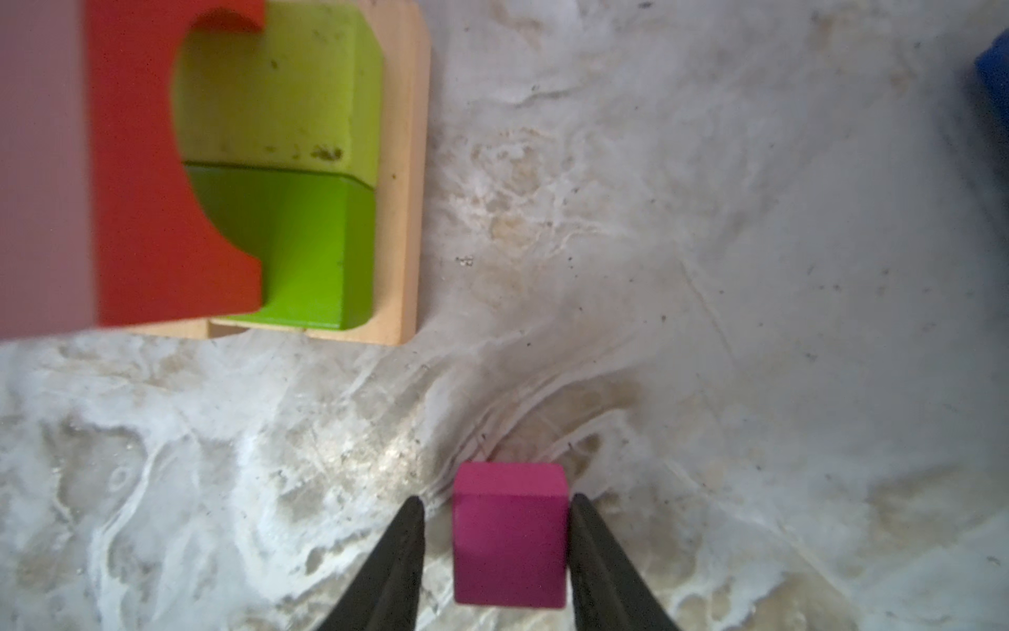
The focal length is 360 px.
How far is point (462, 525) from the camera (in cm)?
8.8
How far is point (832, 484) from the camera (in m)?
0.101
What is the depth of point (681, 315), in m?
0.098
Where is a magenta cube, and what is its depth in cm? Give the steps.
Position in the image: (510, 500)
Endpoints: (452, 533), (567, 536)
Span in the image = √((567 - 452)² + (536 - 533)²) = 115 px
Real span ≈ 2.8 cm
Distance = focal length · real span / span in the image = 360 · 2.8 / 115 = 8.8 cm
